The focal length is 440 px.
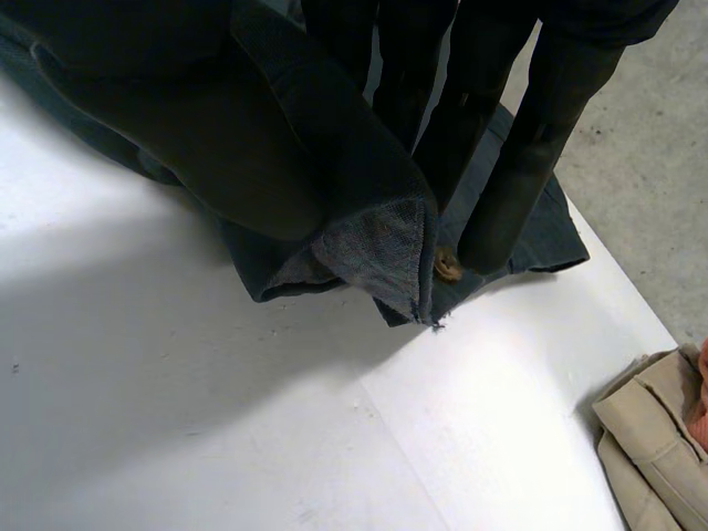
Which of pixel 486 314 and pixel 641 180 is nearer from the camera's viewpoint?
pixel 486 314

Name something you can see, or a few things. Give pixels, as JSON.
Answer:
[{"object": "navy cloth", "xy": [382, 249]}, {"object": "small brass button", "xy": [448, 264]}]

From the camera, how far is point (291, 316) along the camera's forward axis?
170 millimetres

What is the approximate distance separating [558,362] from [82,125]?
301 millimetres

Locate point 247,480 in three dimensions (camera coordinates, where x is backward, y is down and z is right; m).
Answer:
(-0.126, 0.064, -0.030)

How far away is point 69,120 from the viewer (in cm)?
14.8

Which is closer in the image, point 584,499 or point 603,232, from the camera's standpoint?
point 584,499

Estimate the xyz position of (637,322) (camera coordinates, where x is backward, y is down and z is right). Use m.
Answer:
(-0.486, 0.068, 0.323)

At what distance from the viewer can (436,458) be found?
17.9cm

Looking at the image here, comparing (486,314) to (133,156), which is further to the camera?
(486,314)

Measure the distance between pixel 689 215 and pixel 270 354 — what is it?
59.2 cm

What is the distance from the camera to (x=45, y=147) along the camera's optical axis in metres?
0.142

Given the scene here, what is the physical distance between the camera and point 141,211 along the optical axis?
0.152m

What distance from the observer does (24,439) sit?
0.325 feet

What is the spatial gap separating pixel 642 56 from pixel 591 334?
1.256ft

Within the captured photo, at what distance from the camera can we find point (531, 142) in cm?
12.7

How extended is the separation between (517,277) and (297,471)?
0.245 metres

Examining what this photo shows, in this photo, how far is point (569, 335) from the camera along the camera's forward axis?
13.12 inches
